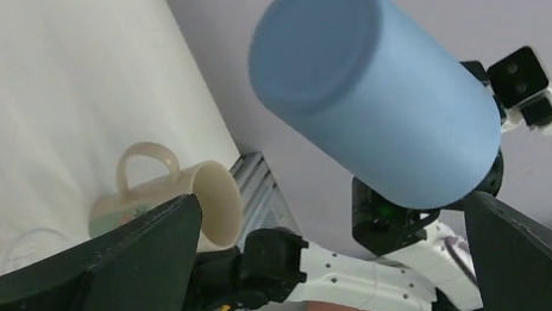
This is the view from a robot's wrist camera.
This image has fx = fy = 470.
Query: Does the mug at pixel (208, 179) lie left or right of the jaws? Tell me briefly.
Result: Going by the photo, left.
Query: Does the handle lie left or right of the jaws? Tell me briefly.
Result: Going by the photo, left.
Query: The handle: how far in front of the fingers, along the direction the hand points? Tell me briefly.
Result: The handle: 20 cm.
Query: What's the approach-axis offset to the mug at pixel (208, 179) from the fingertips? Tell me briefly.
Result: 21 cm along the approach axis.
